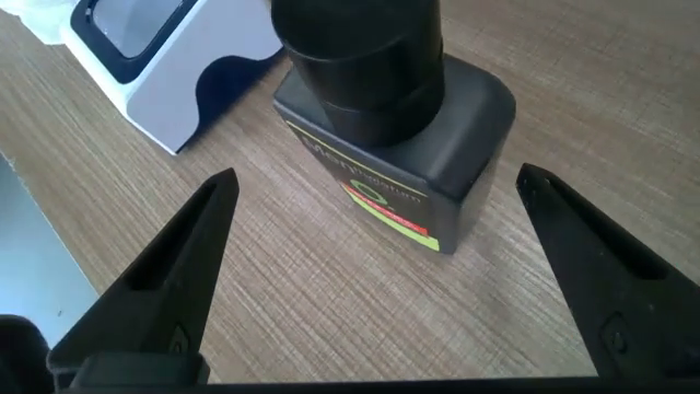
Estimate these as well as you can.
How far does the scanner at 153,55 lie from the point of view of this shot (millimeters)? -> 201 millimeters.
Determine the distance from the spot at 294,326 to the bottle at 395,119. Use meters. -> 0.144 meters
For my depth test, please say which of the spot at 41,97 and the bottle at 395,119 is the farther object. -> Probably the spot at 41,97.
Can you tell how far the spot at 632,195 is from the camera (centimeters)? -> The camera is 17.4 centimeters from the spot at 632,195.
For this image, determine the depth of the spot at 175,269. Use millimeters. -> Approximately 81 millimeters.
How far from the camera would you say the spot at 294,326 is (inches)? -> Estimated at 7.6 inches.
